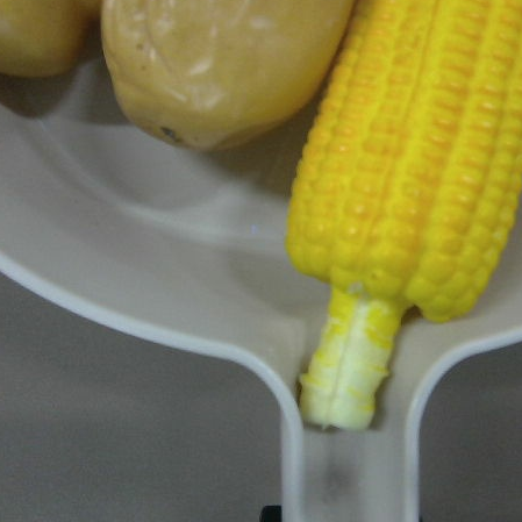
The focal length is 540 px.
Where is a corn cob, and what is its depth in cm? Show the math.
Location: (407, 187)
Edge pixels: (302, 155), (514, 212)
Apparent size = sqrt((514 - 302)**2 + (212 - 155)**2) = 220 px
Real size ~ 5.5 cm
Distance from the camera = focal length * real size / apparent size = 540 * 5.5 / 220 = 13.5 cm
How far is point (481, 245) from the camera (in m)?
0.128
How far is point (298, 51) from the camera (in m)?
0.130
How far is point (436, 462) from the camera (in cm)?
20.0
